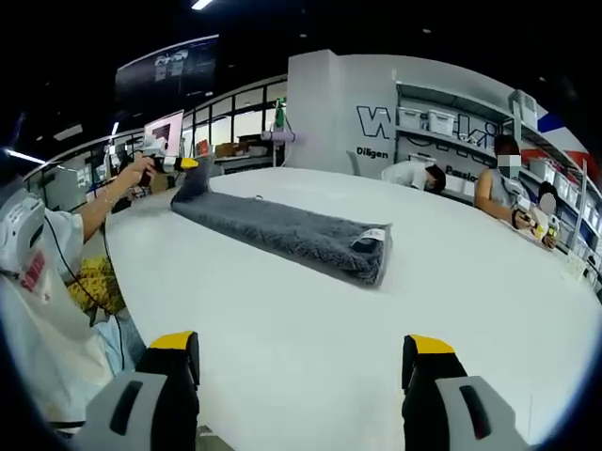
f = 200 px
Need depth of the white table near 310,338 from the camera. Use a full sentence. Measured from the camera, the white table near 310,338 is 0.161 meters away.
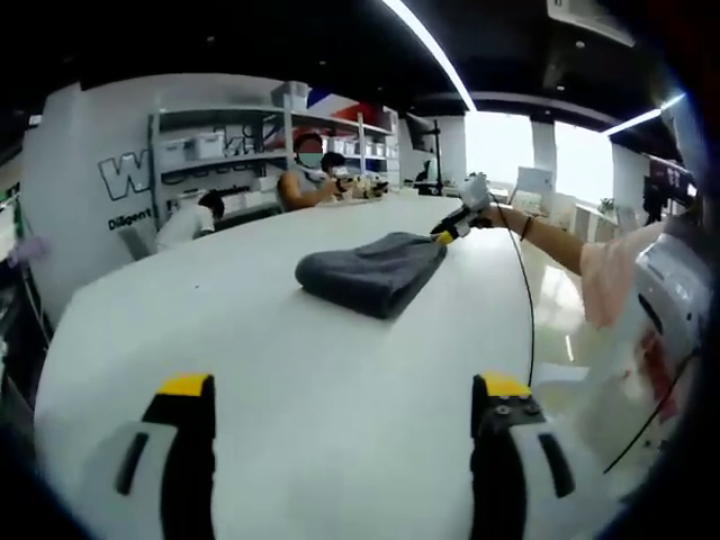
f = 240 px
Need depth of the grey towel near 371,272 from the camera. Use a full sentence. Measured from the camera, the grey towel near 371,272 is 0.365 meters away.
